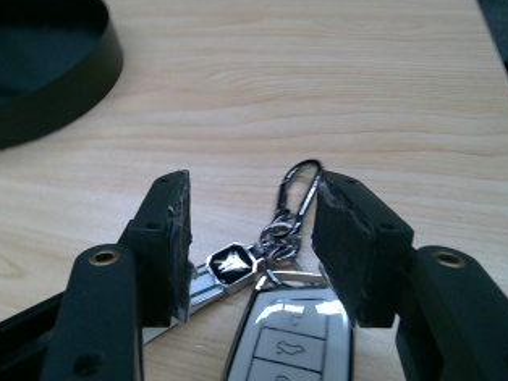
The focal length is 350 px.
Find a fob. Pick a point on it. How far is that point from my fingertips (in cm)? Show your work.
Where the fingertips would meet: pixel (252, 207), depth ≈ 11.2 cm
Fob: pixel (292, 339), depth ≈ 11.4 cm
Ahead = object depth − fingertip depth = 11.4 − 11.2 = 0.2 cm
Right of the fingertips ≈ 1.3 cm
Down from the fingertips ≈ 4.3 cm
Distance = √(ahead² + right² + down²) = √(0.2² + 1.3² + 4.3²) = 4.5 cm
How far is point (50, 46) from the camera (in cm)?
27.7
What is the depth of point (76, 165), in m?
0.196
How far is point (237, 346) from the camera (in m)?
0.115
